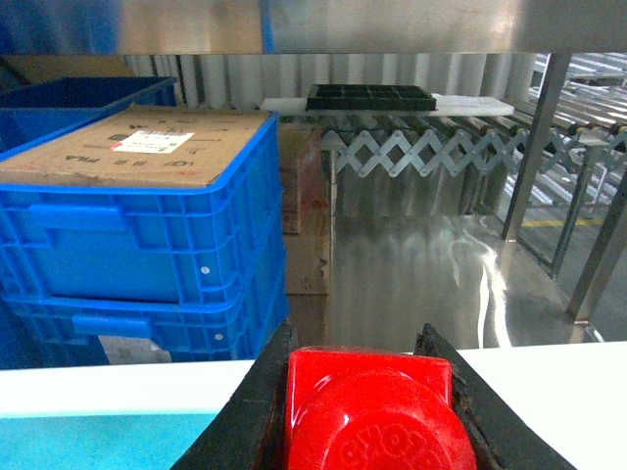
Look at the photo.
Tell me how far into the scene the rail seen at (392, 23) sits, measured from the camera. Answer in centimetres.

59 cm

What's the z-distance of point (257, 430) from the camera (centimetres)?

6 cm

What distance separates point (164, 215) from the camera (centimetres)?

43 cm

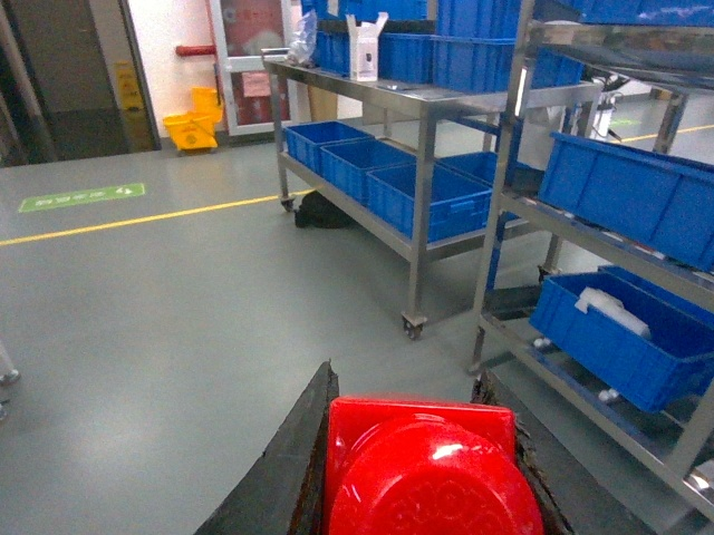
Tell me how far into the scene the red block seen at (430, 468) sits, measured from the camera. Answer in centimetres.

6 cm

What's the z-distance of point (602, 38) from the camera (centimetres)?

87 cm

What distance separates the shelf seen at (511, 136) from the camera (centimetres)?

114 cm

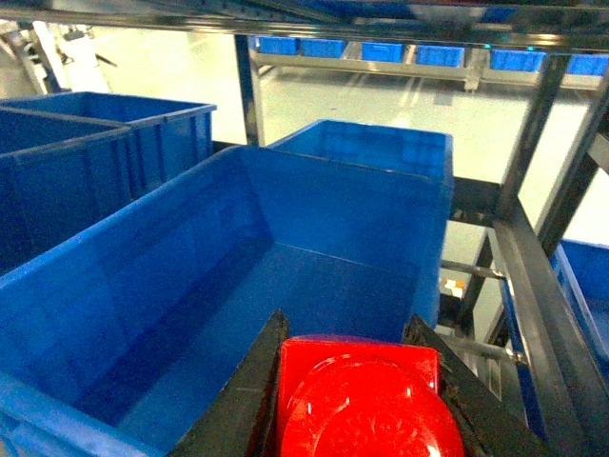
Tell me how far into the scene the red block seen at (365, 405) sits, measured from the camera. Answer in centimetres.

6 cm

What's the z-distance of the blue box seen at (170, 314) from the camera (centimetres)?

49 cm

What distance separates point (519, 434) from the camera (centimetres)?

6 cm

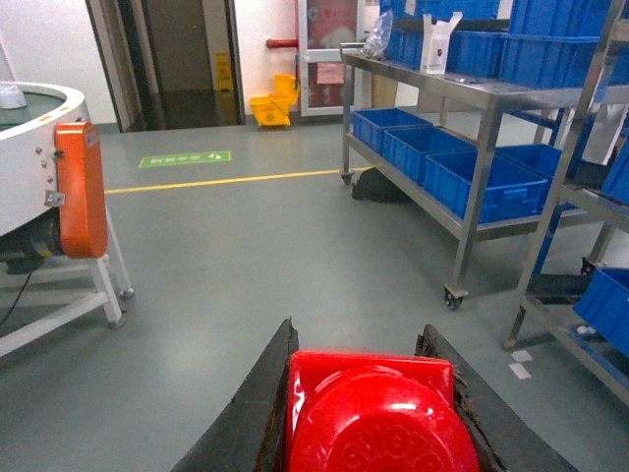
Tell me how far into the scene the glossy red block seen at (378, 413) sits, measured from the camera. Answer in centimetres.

6 cm

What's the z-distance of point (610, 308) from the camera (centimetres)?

117 cm

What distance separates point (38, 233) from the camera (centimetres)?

121 cm

